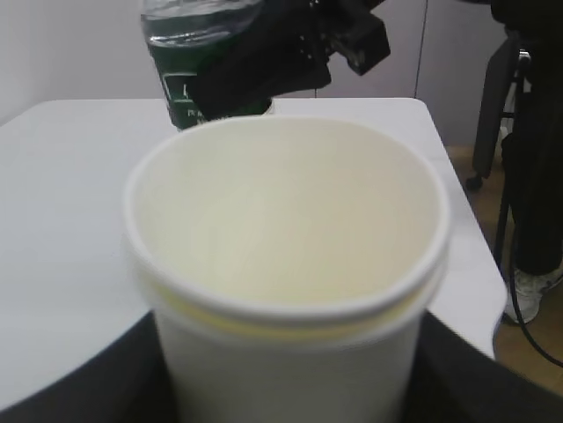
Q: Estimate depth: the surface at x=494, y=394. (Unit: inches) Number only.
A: 2.6
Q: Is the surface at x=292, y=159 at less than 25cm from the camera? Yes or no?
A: yes
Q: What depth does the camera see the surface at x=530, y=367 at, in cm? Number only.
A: 103.4
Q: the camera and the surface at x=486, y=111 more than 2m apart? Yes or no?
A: no
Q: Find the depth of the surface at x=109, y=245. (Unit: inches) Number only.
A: 14.2
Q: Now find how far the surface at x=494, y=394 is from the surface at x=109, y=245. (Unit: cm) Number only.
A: 34.3
